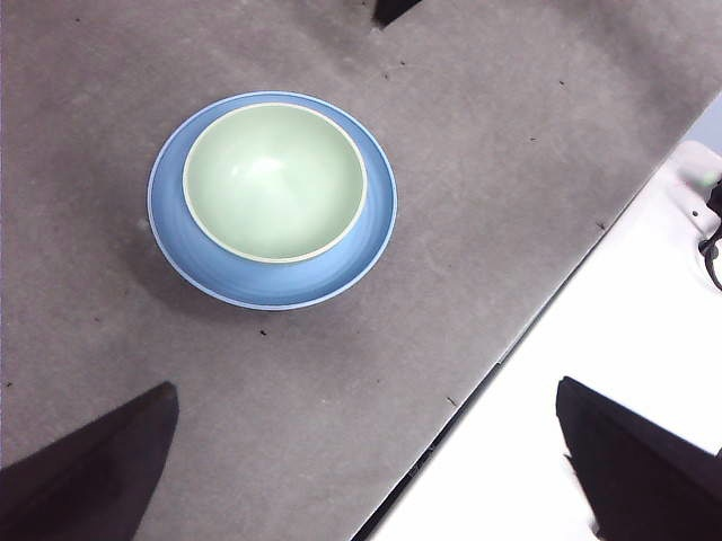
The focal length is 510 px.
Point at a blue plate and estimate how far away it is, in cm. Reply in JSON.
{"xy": [244, 282], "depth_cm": 39.6}
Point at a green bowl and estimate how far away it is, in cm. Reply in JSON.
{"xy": [274, 174], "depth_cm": 45.5}
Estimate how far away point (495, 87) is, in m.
0.513
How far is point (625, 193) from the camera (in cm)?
49.0
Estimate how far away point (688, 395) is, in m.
0.429
